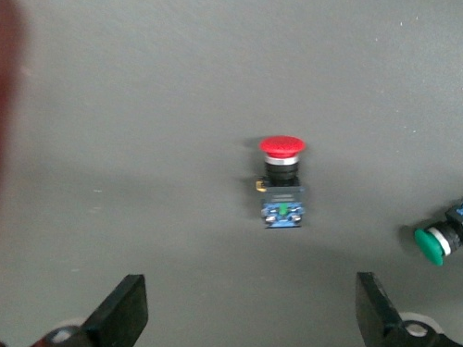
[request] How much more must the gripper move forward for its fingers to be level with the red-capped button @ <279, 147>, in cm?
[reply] 14.0 cm
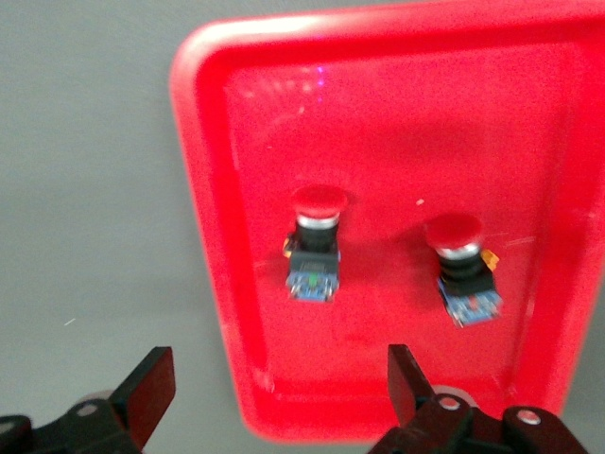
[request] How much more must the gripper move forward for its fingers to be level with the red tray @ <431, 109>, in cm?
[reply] 7.4 cm
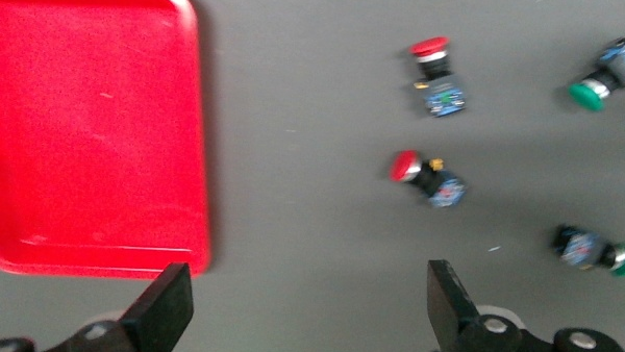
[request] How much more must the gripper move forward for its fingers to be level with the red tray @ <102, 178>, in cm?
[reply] 30.6 cm
